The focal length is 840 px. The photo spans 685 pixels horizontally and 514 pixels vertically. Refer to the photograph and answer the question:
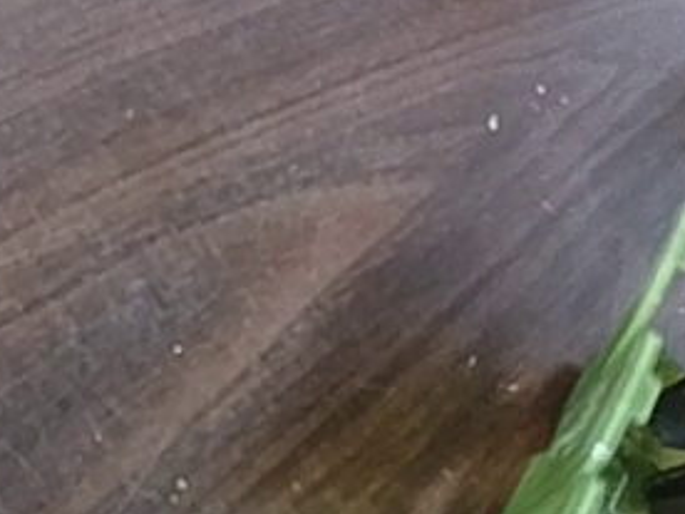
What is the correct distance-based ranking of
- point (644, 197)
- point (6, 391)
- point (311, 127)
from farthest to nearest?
point (644, 197) > point (311, 127) > point (6, 391)

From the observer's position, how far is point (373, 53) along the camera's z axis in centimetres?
20.0

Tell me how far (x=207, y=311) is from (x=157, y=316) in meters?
0.010

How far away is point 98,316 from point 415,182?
0.079 meters

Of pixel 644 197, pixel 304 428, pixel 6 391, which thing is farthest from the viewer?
pixel 644 197

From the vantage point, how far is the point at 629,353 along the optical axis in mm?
171

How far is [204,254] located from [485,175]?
0.242 feet

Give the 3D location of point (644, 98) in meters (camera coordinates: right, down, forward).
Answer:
(0.089, -0.050, 0.237)

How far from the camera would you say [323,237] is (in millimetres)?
178

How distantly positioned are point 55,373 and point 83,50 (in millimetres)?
70

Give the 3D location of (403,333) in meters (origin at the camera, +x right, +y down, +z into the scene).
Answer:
(0.013, 0.016, 0.178)

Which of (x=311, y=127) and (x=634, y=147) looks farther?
(x=634, y=147)

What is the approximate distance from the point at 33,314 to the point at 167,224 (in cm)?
3.2

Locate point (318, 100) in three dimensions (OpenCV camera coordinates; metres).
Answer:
(-0.005, -0.036, 0.189)

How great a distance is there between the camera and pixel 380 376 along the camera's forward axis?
17.2 cm

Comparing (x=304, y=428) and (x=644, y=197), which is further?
(x=644, y=197)

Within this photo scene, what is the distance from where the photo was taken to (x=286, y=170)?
0.589 ft

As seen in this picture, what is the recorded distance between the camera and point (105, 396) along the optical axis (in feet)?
0.488

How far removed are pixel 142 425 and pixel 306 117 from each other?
0.254 feet

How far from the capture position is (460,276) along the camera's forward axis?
0.189 metres

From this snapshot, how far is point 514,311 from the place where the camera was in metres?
0.192

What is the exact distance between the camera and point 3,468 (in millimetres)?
137

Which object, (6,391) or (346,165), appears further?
(346,165)
